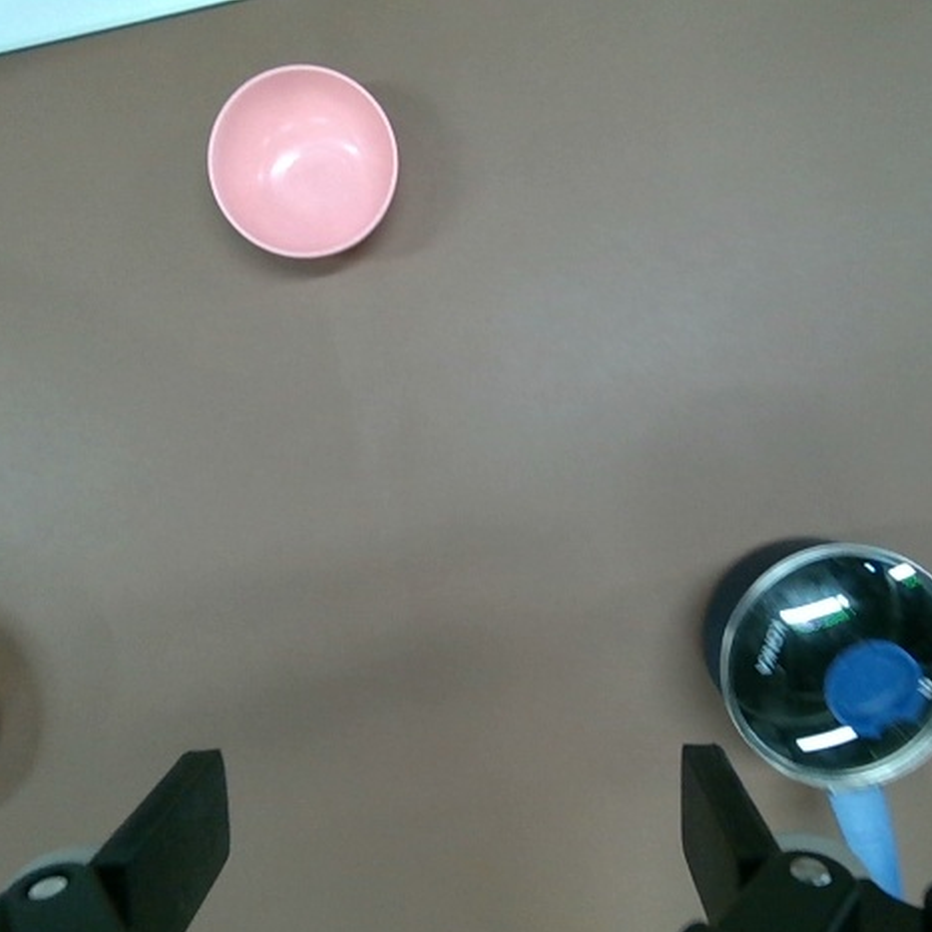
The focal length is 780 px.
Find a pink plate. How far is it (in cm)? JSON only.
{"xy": [304, 156], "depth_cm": 59.9}
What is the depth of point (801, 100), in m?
0.604
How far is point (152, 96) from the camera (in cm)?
61.3
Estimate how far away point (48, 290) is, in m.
0.623
